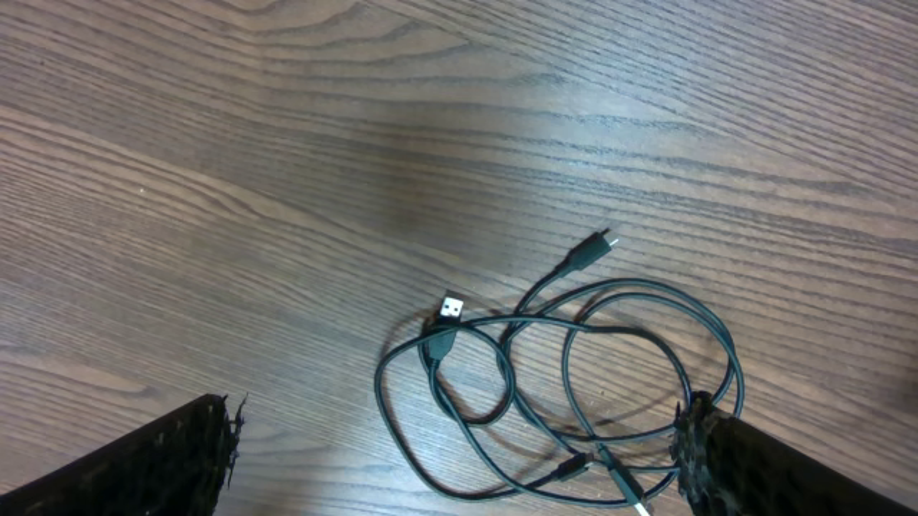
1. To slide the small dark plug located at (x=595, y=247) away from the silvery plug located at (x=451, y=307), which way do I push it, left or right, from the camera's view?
right
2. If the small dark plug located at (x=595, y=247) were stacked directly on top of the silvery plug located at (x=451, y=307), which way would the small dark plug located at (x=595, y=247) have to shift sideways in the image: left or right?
left
